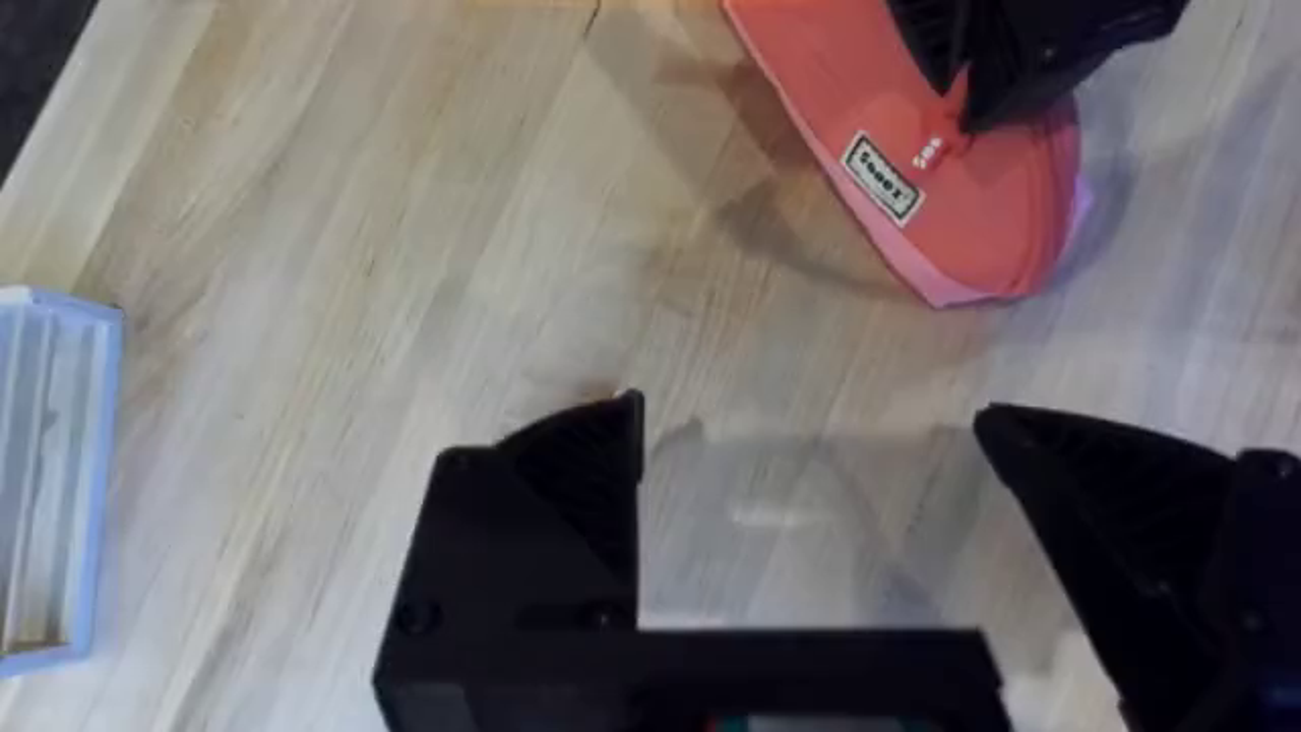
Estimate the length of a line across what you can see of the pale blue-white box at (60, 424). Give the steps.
True size ~ 18.2 cm
Edges: (60, 293), (60, 661)
Apparent size = 661 - 293 = 368 px
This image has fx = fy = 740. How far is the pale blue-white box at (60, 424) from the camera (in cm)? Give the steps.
Depth = focal length * true size / apparent size = 740 * 18.2 / 368 = 36.6 cm
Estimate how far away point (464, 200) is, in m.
0.38
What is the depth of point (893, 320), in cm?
31.8
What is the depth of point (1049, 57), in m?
0.17
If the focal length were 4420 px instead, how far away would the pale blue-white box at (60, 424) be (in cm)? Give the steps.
Depth = focal length * true size / apparent size = 4420 * 18.2 / 368 = 218.6 cm
